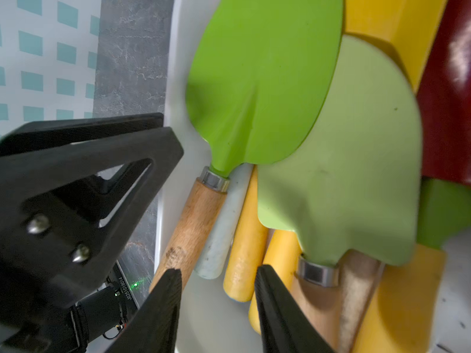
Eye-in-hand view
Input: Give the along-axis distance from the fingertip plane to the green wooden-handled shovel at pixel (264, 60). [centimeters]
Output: 5.9 cm from the fingertips.
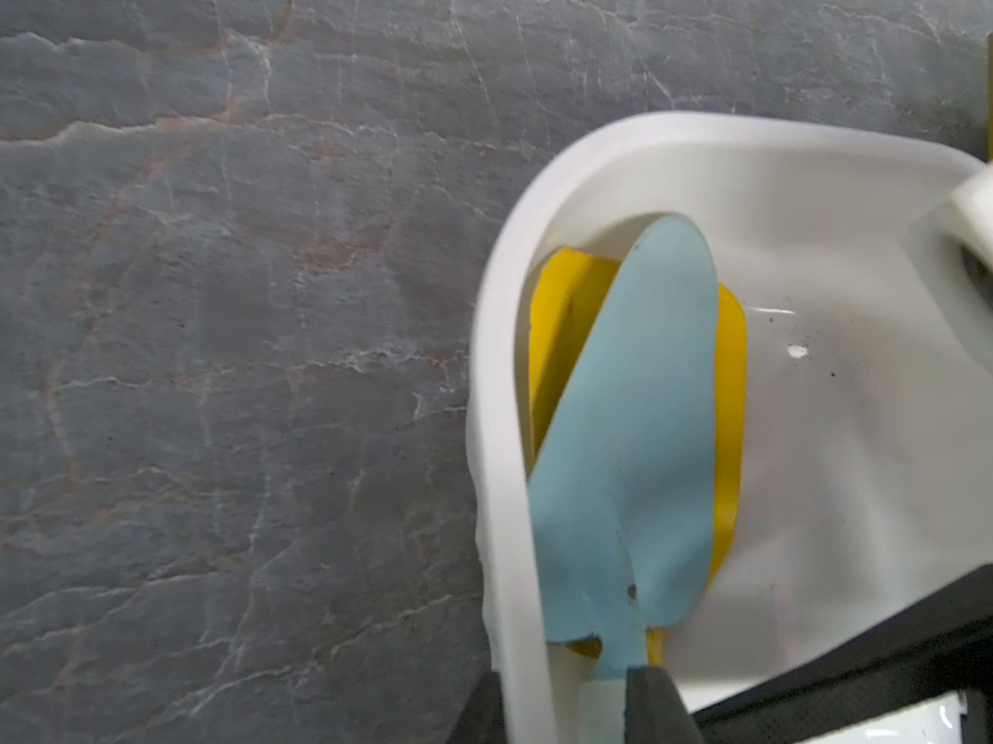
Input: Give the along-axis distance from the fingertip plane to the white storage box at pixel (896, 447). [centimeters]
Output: 10.1 cm from the fingertips.
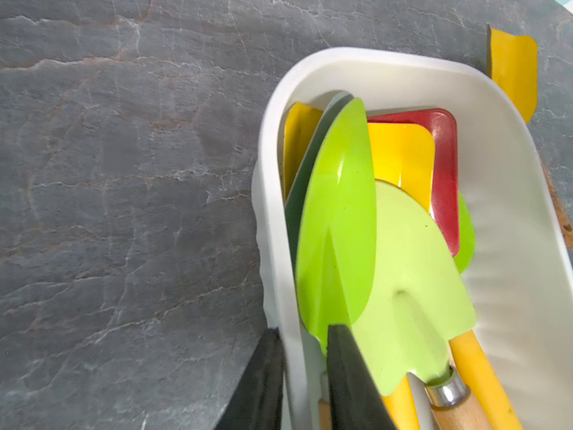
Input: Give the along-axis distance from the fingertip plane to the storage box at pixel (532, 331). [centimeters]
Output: 5.6 cm from the fingertips.
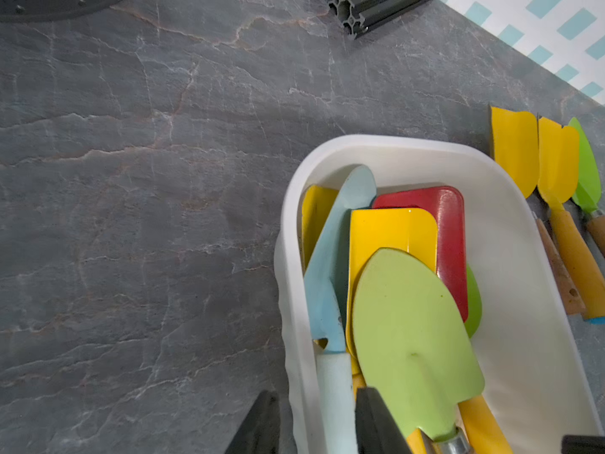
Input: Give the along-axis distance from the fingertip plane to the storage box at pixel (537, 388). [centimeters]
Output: 6.5 cm from the fingertips.
